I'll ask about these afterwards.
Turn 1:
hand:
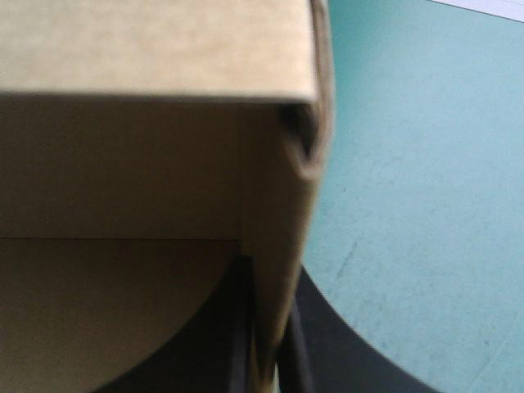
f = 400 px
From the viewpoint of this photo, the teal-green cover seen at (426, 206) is 251 mm away.
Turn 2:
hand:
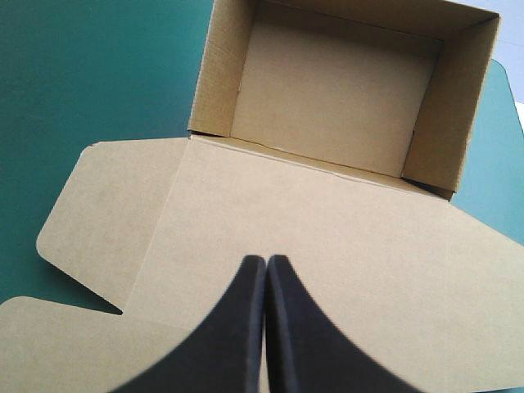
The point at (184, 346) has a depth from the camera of 73 mm.
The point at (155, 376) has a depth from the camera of 62 mm.
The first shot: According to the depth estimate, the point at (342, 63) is 333 mm from the camera.
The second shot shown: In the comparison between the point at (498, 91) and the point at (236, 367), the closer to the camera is the point at (236, 367).
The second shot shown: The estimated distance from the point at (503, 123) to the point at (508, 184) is 121 mm.
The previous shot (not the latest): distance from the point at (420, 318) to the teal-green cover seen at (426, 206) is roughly 71 mm
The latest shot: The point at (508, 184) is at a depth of 527 mm.
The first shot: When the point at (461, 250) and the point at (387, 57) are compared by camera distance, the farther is the point at (387, 57).
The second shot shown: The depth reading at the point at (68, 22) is 585 mm.
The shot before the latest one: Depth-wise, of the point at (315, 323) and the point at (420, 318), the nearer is the point at (315, 323).
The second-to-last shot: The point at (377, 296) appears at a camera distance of 218 mm.
